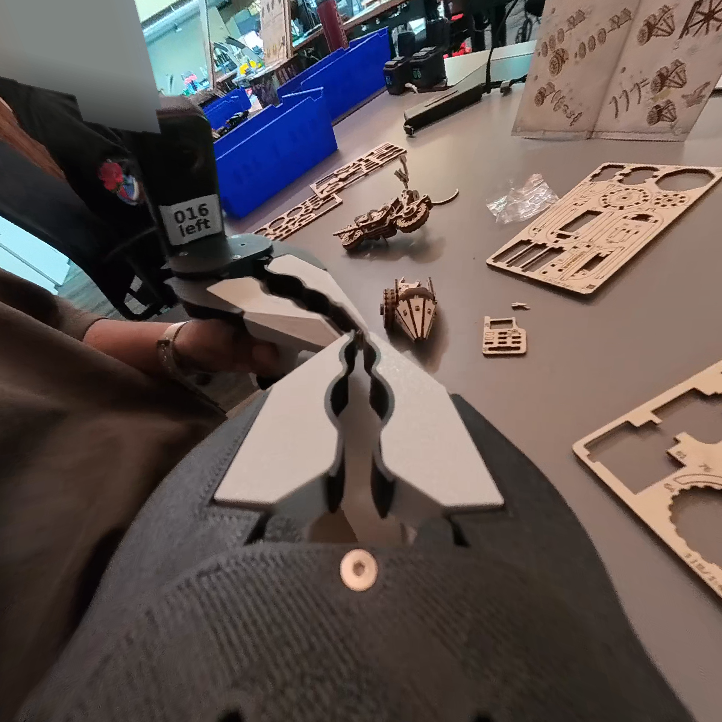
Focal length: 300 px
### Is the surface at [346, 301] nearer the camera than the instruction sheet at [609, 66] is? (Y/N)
Y

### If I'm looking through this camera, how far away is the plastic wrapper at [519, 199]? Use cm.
30.9

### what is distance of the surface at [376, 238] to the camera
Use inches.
14.1

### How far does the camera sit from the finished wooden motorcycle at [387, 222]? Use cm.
33.5

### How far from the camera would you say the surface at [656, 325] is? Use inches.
7.5

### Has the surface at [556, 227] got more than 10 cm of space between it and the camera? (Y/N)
Y

